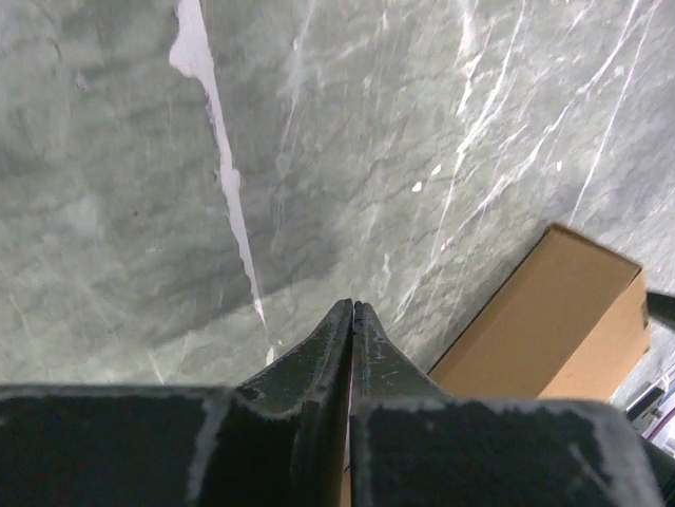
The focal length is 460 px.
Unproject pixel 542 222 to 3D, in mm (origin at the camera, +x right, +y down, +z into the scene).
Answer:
(107, -16, 230)

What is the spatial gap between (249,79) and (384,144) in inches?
2.04

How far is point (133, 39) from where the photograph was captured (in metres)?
0.106

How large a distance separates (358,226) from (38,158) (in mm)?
95

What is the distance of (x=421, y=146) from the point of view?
0.165 m

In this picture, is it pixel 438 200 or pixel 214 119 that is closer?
pixel 214 119

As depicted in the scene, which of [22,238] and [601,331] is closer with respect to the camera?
[22,238]

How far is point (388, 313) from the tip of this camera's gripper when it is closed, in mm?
48

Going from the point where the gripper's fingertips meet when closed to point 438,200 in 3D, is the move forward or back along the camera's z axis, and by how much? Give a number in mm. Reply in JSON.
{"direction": "forward", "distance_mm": 32}

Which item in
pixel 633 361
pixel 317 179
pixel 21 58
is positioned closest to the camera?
pixel 21 58

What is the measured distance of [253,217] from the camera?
0.141 meters

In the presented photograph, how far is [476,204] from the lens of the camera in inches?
7.67

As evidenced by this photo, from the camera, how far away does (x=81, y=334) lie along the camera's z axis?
0.419 feet

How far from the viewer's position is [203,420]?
0.034m

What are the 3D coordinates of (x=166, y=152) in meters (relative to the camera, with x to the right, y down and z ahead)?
(-0.044, -0.026, 0.120)

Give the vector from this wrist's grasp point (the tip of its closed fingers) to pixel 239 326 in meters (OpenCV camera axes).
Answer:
(-0.038, 0.006, 0.006)

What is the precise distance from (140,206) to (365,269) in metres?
0.084

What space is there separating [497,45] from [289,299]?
4.71 inches

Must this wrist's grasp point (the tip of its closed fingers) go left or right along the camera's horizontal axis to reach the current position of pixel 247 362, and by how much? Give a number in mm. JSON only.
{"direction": "left", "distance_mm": 37}

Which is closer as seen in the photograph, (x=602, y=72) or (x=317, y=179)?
(x=317, y=179)

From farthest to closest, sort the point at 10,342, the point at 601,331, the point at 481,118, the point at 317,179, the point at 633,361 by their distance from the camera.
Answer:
the point at 633,361 > the point at 601,331 > the point at 481,118 > the point at 317,179 > the point at 10,342

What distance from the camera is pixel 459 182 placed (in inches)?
7.21

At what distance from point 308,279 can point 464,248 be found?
0.081 meters

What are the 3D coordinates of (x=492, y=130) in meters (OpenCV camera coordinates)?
(0.063, -0.050, 0.181)

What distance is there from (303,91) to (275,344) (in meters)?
0.088

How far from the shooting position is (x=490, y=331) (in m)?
0.224

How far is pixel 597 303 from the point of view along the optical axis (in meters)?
0.201
